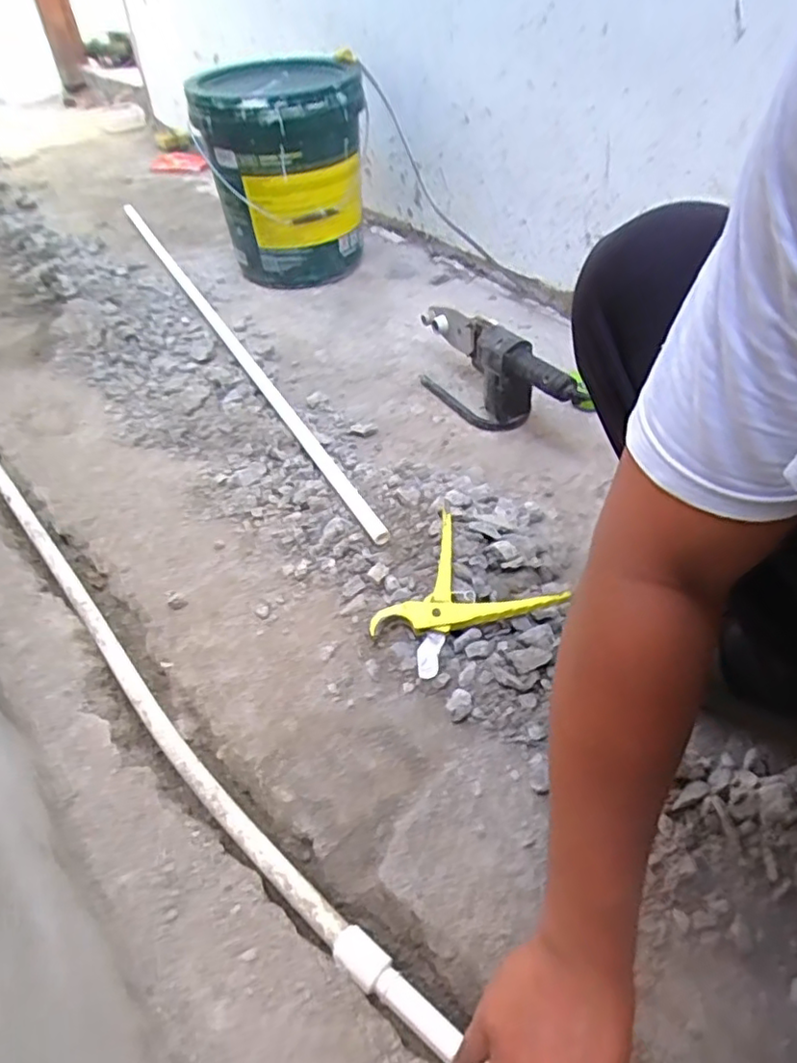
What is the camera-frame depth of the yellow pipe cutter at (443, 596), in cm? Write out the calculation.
Opposite edges: (441, 513), (569, 599)
Real span across the view: about 15.9 cm
Apparent span = sqrt((569 - 441)^2 + (599 - 513)^2) = 154 px
Focal length: about 630 px
Depth = focal length * real span / apparent span = 630 * 15.9 / 154 = 65.0 cm
